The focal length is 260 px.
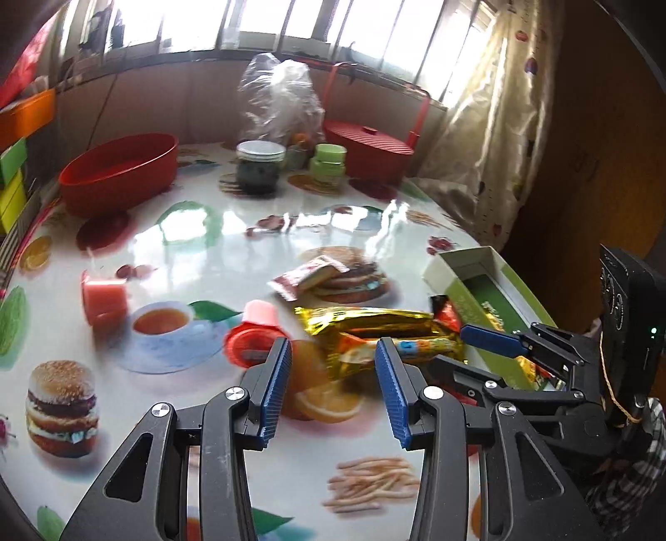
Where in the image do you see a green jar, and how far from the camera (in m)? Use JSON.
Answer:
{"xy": [329, 160], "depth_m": 0.380}

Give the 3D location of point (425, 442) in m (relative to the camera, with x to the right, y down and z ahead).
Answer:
(0.029, 0.051, 0.064)

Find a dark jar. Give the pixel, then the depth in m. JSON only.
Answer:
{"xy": [260, 167], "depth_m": 0.328}

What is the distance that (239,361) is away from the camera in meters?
0.163

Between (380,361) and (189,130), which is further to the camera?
(189,130)

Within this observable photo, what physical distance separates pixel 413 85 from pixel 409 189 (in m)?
0.405

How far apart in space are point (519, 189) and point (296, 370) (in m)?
0.805

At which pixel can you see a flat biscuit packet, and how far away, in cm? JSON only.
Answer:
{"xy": [310, 275], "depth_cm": 22.9}

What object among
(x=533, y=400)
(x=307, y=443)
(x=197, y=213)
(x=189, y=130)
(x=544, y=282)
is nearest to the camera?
(x=533, y=400)

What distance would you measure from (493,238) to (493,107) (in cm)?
42.3

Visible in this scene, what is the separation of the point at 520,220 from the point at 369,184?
77.2cm

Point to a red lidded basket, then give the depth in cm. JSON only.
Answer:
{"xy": [369, 150], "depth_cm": 43.0}

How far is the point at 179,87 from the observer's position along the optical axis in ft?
1.158

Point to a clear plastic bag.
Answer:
(283,96)

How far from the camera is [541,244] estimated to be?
742mm

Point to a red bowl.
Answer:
[119,175]

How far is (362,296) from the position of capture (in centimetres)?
25.2

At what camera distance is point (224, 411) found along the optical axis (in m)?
0.068

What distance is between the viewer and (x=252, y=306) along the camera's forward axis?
0.183m

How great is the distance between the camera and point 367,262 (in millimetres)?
293

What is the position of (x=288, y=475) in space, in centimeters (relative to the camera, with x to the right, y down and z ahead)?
(-2.7, 12.6, 12.7)

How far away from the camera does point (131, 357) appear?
14.6 centimetres

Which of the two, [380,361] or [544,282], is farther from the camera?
[544,282]
